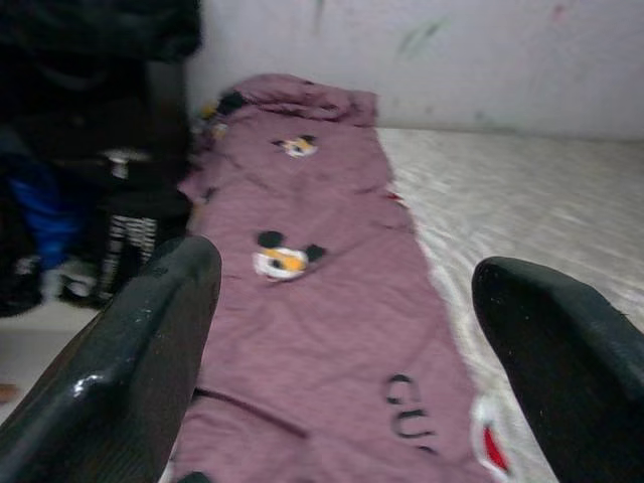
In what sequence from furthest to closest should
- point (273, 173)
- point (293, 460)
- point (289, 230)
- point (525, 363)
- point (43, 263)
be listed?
point (43, 263)
point (273, 173)
point (289, 230)
point (293, 460)
point (525, 363)

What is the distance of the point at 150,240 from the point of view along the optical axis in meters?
1.032

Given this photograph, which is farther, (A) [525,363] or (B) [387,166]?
(B) [387,166]

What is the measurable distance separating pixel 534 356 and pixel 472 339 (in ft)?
1.989

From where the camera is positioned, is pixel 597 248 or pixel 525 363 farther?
pixel 597 248

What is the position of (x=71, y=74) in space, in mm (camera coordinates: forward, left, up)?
(850, 529, 344)

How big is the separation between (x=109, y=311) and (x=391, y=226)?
0.797 meters

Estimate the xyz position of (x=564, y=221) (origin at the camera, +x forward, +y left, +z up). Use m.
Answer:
(0.967, -0.570, 0.042)

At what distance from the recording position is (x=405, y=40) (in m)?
1.277

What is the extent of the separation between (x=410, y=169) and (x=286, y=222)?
0.471 meters

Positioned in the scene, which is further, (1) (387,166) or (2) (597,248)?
(1) (387,166)

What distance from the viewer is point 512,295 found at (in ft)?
0.280

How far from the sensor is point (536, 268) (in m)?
0.088

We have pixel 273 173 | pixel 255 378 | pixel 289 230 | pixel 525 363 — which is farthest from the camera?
pixel 273 173

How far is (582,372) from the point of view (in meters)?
0.065

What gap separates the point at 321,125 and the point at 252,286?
0.713 m

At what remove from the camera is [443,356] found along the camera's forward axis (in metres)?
0.561

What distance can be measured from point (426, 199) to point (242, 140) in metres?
0.517

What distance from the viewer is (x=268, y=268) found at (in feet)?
2.337

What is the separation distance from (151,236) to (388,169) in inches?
24.77

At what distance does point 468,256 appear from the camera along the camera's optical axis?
2.680 ft

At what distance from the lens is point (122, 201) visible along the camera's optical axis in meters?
1.015

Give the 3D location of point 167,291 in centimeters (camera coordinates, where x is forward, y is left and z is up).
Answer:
(7.1, 2.7, -0.9)
